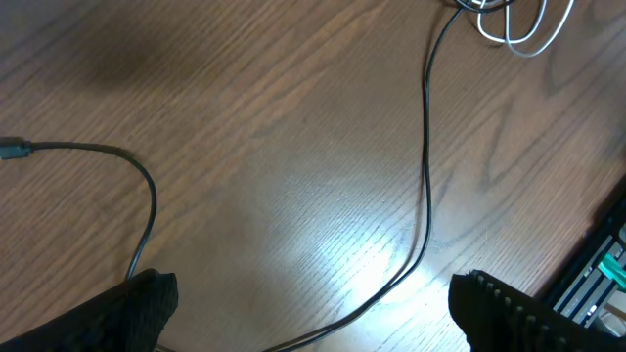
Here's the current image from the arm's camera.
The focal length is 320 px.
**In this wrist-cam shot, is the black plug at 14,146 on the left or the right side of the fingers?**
left

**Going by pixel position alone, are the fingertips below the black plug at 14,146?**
yes

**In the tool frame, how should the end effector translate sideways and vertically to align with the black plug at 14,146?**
267 millimetres left, 27 millimetres down

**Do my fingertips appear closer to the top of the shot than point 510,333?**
yes

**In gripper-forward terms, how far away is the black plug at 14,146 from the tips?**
191 millimetres

